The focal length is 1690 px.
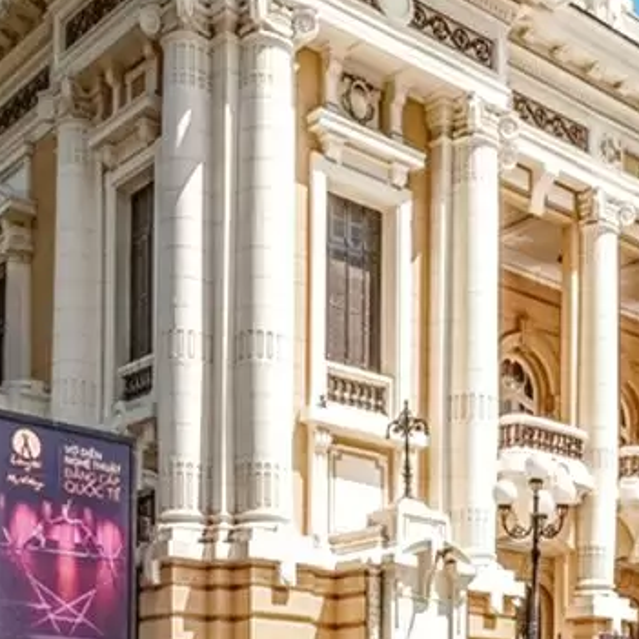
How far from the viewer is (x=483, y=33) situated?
24214mm

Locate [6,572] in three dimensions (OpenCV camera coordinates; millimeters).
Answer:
(-3364, 2715, 18478)

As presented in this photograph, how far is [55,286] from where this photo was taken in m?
23.2

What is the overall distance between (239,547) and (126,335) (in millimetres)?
3968

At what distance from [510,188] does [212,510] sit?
8.75 m

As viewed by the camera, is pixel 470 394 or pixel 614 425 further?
pixel 614 425

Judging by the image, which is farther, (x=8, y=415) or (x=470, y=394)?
(x=470, y=394)

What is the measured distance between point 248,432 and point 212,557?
152 centimetres

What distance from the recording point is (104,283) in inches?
906

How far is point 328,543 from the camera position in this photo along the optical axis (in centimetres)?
2105

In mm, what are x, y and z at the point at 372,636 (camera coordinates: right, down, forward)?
(627, 3730, 20155)

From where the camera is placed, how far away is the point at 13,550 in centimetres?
1858

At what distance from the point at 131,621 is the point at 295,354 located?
3.87m

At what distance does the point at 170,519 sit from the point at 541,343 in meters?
15.5

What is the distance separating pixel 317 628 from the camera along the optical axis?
20.5 metres

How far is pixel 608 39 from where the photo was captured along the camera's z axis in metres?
27.1

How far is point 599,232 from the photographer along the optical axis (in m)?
27.8

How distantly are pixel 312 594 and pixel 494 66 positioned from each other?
836 cm

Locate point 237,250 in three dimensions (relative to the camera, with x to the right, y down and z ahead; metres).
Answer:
(-1.00, -0.85, 20.65)

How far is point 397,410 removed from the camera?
2250 centimetres

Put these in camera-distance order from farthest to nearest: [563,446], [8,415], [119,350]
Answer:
1. [563,446]
2. [119,350]
3. [8,415]

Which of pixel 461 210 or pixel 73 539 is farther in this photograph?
pixel 461 210

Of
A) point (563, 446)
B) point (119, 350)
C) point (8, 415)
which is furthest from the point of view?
point (563, 446)
